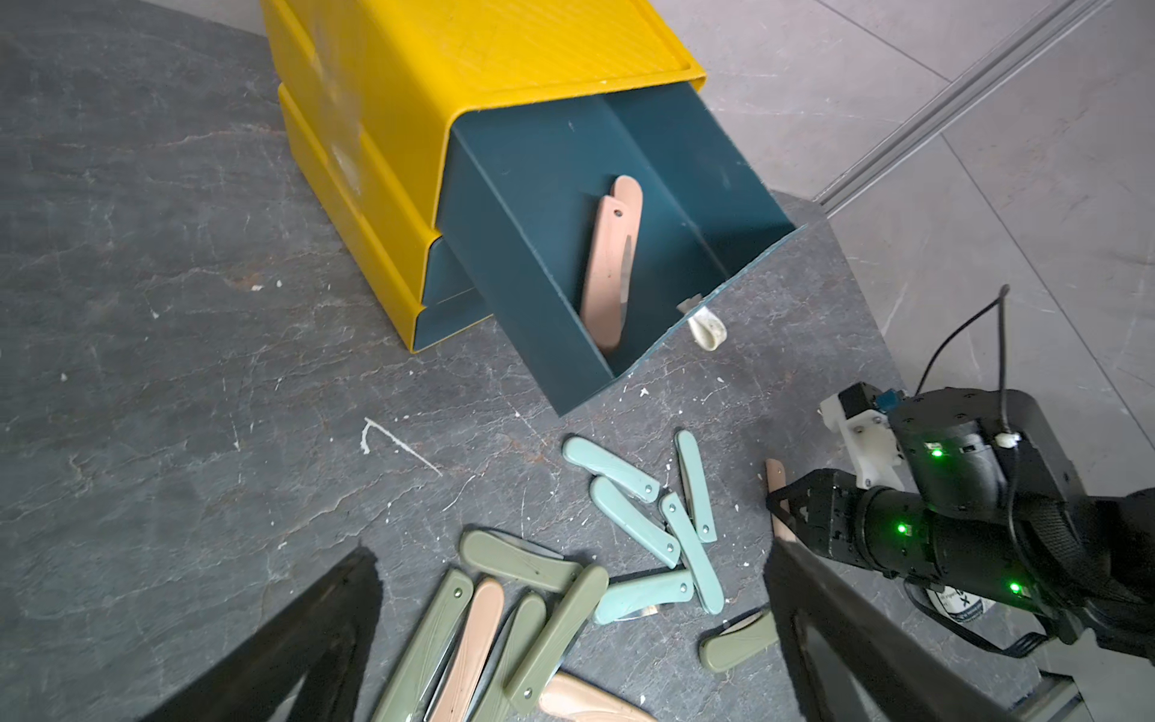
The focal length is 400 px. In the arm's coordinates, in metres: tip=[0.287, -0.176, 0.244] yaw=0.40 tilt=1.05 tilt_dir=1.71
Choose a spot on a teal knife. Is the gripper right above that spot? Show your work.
Teal knife: pixel (607, 497)
Going straight down, the gripper lands at: (438, 587)
Error right in the image ≈ 0.129 m
Error up in the image ≈ 0.064 m
Image right, in the arm's axes = (cos(yaw), sin(yaw)) = (cos(0.40), sin(0.40)) = (0.921, 0.389)
Image up, in the arm's axes = (-sin(yaw), cos(yaw)) = (-0.389, 0.921)
Move = error right × image right + error up × image up = 0.129 × (0.921, 0.389) + 0.064 × (-0.389, 0.921) = (0.094, 0.109) m
Goal = tip + move = (0.287, -0.176) + (0.094, 0.109) = (0.381, -0.067) m
Distance to move = √(0.094² + 0.109²) = 0.144 m
Lined up (within 0.02 m)? 0.144 ≥ 0.02, so no
